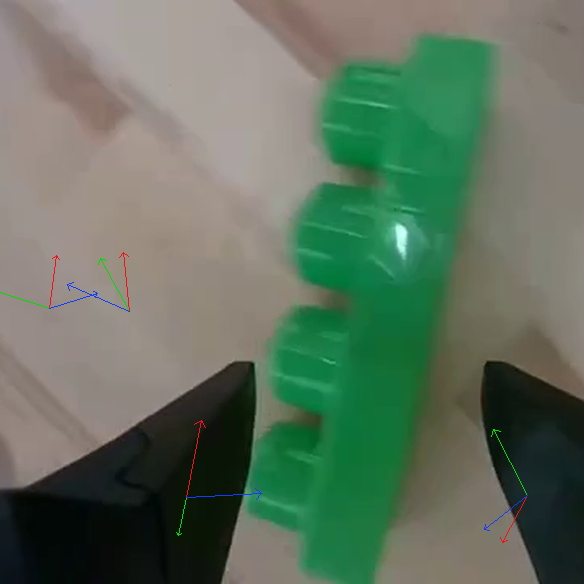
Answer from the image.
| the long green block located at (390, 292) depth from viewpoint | 111 mm |
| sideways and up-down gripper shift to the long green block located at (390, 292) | right by 3 mm and up by 18 mm |
